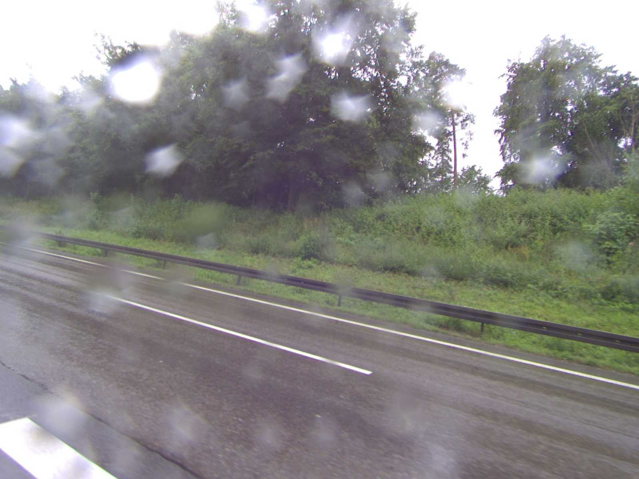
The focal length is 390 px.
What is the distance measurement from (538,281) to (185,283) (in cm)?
1117

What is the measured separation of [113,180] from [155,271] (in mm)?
22317

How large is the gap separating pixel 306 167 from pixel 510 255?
10612 millimetres

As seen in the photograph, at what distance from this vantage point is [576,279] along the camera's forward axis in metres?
12.1

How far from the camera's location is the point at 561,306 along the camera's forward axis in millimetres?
11004

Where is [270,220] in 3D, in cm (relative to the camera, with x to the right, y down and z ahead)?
(-275, -101, 2228)

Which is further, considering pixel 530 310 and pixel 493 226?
pixel 493 226

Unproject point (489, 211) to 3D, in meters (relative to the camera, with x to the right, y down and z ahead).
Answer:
(7.36, -1.16, 17.29)

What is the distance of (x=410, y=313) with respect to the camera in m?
11.2

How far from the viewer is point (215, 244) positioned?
1844cm

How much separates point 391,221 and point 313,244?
430cm

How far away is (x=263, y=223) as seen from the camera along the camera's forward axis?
22490 mm

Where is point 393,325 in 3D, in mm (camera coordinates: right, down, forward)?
(1927, 2185, 10369)

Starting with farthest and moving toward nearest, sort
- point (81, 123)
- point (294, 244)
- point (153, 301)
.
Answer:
point (81, 123), point (294, 244), point (153, 301)

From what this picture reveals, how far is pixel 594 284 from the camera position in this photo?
38.2 ft

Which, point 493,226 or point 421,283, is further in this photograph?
point 493,226

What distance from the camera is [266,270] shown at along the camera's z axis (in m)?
15.1

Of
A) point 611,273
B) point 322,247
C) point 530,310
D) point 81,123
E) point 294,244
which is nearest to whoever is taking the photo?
point 530,310

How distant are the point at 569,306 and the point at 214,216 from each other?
59.5 ft

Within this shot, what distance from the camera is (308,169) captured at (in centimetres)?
2024

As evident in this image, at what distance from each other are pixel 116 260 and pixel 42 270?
5.78 meters

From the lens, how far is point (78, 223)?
24757 mm

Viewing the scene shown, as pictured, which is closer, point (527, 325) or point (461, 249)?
point (527, 325)
